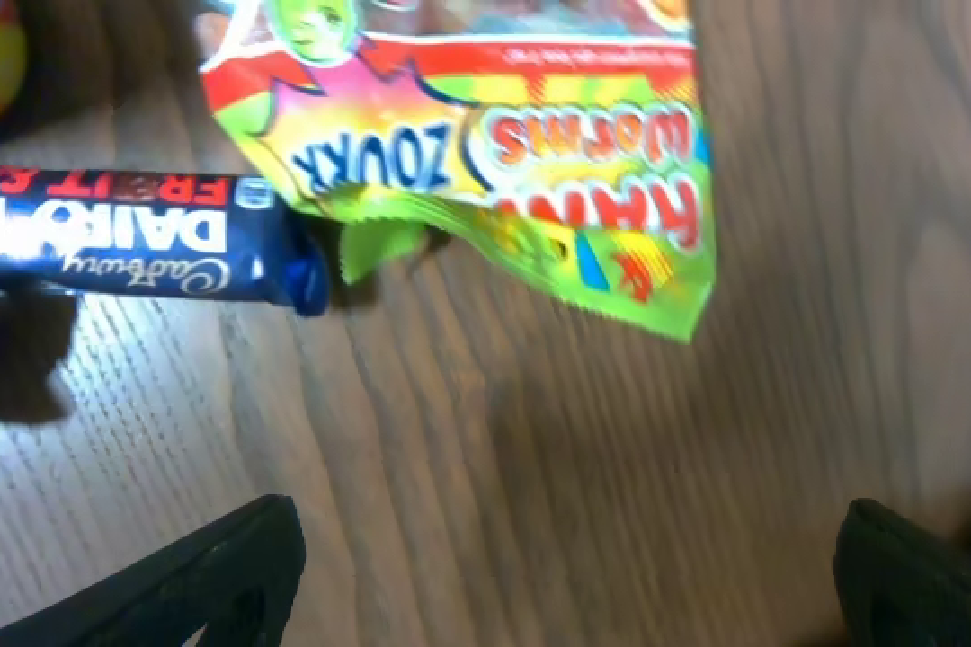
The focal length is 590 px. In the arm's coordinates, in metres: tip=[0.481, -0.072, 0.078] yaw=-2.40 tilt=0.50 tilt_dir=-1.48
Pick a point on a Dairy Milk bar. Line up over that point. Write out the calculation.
Dairy Milk bar: at (130, 243)
Spot straight below the gripper: (470, 417)
Gap right in the image ≈ -0.081 m
Gap up in the image ≈ 0.049 m
Image right, in the arm's axes = (cos(yaw), sin(yaw)) = (cos(-2.40), sin(-2.40)) = (-0.737, -0.675)
Image up, in the arm's axes = (-sin(yaw), cos(yaw)) = (0.675, -0.737)
Move = gap right * image right + gap up * image up = -0.081 * (-0.737, -0.675) + 0.049 * (0.675, -0.737) = (0.093, 0.019) m
Goal = tip + move = (0.481, -0.072) + (0.093, 0.019) = (0.574, -0.053) m
Distance to move = sqrt(0.093^2 + 0.019^2) = 0.095 m
Lined up before the move (within 0.02 m)? 0.095 >= 0.02, so no
